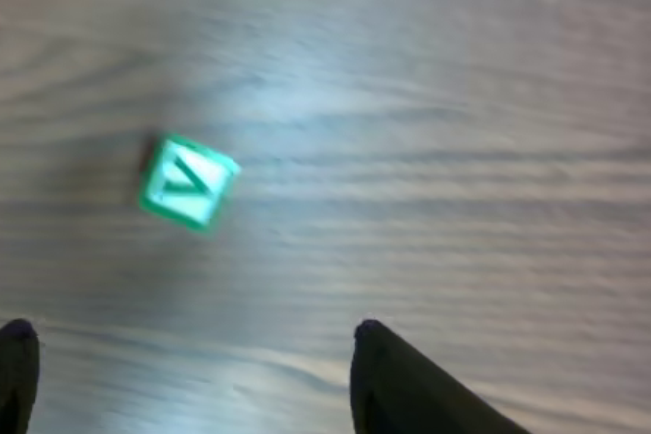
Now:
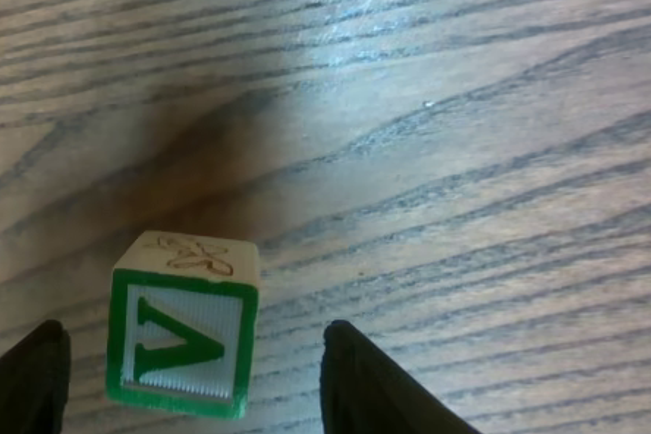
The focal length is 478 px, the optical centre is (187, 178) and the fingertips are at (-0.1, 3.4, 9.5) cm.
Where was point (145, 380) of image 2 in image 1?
[165, 199]
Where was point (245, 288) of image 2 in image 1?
[229, 162]
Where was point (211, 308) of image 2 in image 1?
[208, 168]
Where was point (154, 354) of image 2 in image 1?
[174, 185]
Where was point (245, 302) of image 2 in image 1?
[227, 170]
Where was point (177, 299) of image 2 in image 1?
[194, 157]
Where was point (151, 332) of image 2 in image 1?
[176, 173]
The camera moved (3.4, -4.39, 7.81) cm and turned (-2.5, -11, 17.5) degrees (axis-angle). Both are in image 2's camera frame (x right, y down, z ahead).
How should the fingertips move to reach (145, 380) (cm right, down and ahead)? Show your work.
Match in image 1: (165, 199)
Lens distortion: small
Without the rotation = (165, 199) rotated by (2.5, 11, -17.5) degrees = (260, 170)
Shift in y = 170 - 380 = -210 px
Pixels from centre = 170 - 178 = -8 px
Depth = (focal length * move down - pixels from centre * move ahead) / shift = (478 * (-4.39) - (-8) * 7.81) / (-210) = (-2098.42 - (-62.48)) / (-210) = -2035.94 / (-210) = 9.7 cm
Right of the camera = (x - centre x) * depth / focal length = (145 - 187) * 9.7 / 478 = -0.9 cm
Down from the camera = (y - centre y) * depth / focal length = (380 - 178) * 9.7 / 478 = 4.1 cm
From the fingertips = (right, down, depth) - fingertips = (-0.9, 4.1, 9.7) - (-0.1, 3.4, 9.5) = (-0.8, 0.7, 0.2) cm
Would the fingertips close on that exact spot? yes
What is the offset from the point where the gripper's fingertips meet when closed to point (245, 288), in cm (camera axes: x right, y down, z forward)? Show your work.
Match in image 1: (229, 162)
Lens distortion: small
Without the rotation = (229, 162) rotated by (2.5, 11, -17.5) degrees = (313, 114)
Shift in y = 114 - 288 = -174 px
Pixels from centre = 114 - 178 = -64 px
Depth = (focal length * move down - pixels from centre * move ahead) / shift = (478 * (-4.39) - (-64) * 7.81) / (-174) = (-2098.42 - (-499.84)) / (-174) = -1598.58 / (-174) = 9.2 cm
Right of the camera = (x - centre x) * depth / focal length = (245 - 187) * 9.2 / 478 = 1.1 cm
Down from the camera = (y - centre y) * depth / focal length = (288 - 178) * 9.2 / 478 = 2.1 cm
From the fingertips = (right, down, depth) - fingertips = (1.1, 2.1, 9.2) - (-0.1, 3.4, 9.5) = (1.2, -1.3, -0.3) cm
Would the fingertips close on that exact spot? maybe
